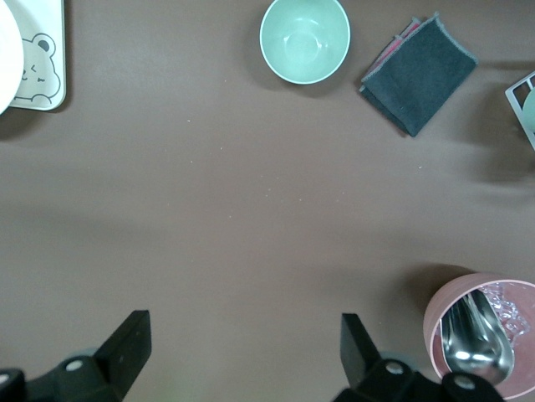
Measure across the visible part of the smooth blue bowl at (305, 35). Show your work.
Actual span ~ 12.4 cm
Edge pixels: (260, 42), (349, 42)
Apparent span = 349 - 260 = 89 px
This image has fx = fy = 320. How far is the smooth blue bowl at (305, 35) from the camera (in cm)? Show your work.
Distance = focal length * actual span / apparent span = 320 * 12.4 / 89 = 44.6 cm
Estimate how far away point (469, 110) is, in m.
0.493
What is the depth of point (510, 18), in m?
0.465
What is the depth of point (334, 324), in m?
0.571
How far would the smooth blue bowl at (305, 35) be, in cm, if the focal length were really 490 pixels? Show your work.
Distance = focal length * actual span / apparent span = 490 * 12.4 / 89 = 68.3 cm
